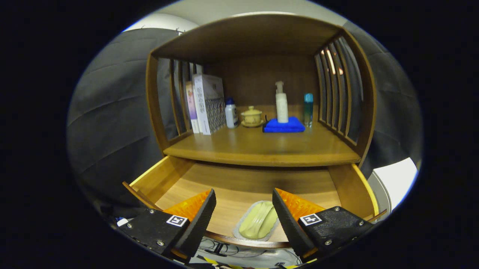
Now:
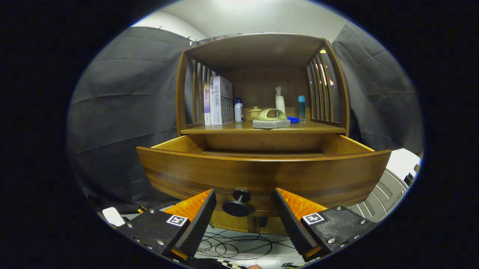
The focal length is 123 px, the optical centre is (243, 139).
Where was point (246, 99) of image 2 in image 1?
[239, 96]
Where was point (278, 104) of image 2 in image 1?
[280, 104]
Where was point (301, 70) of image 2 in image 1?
[309, 59]
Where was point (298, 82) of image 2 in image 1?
[305, 75]
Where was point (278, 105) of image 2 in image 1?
[280, 106]
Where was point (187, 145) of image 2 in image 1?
[173, 165]
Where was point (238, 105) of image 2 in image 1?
[230, 107]
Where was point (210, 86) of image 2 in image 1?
[193, 88]
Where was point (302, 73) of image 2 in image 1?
[309, 63]
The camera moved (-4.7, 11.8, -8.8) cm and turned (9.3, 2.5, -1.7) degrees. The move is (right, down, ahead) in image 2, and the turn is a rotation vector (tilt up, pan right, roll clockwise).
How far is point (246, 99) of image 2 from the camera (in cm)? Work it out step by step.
In image 1: (239, 96)
Lens distortion: too large to triangulate
Estimated depth ≈ 66.7 cm
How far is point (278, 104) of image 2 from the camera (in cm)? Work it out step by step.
In image 1: (280, 104)
Lens distortion: too large to triangulate
Estimated depth ≈ 55.7 cm
